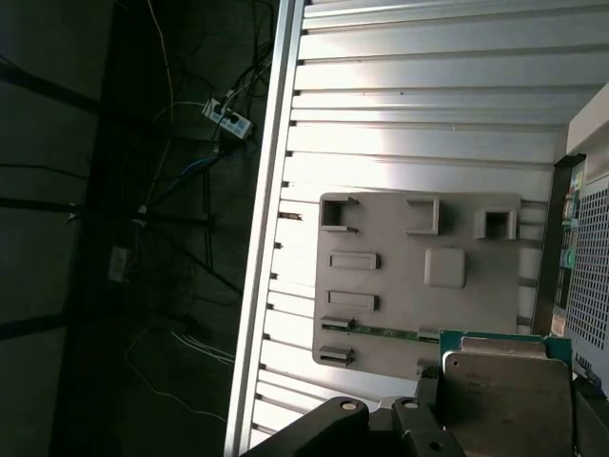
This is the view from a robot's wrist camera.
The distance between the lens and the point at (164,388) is 1.28 m.
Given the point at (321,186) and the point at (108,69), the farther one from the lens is the point at (108,69).
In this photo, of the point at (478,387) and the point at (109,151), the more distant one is the point at (109,151).
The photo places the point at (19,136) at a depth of 1.24 m.
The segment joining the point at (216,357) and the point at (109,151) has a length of 0.85 m.
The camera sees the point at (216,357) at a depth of 1.22 m.
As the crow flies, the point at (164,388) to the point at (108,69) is 1.16 m.
